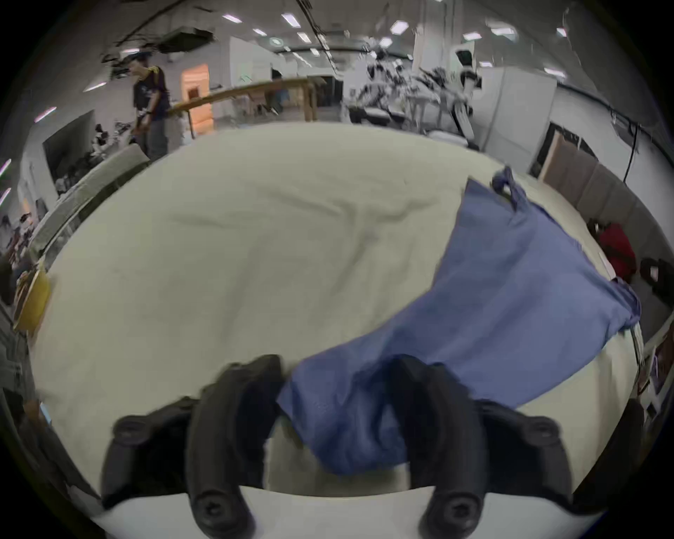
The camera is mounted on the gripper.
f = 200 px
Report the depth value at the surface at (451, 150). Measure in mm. The surface at (451, 150) sits 531 millimeters from the camera.
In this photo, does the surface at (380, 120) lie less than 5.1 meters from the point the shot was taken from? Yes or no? yes
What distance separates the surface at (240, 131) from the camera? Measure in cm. The surface at (240, 131) lies at roughly 57.1 centimeters from the camera.
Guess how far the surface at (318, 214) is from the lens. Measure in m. The surface at (318, 214) has a depth from the camera of 0.203 meters.
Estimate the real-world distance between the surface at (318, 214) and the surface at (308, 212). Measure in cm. The surface at (308, 212) lies at a distance from the surface at (318, 214) of about 1.2 centimeters.
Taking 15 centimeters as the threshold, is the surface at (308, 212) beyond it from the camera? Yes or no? yes
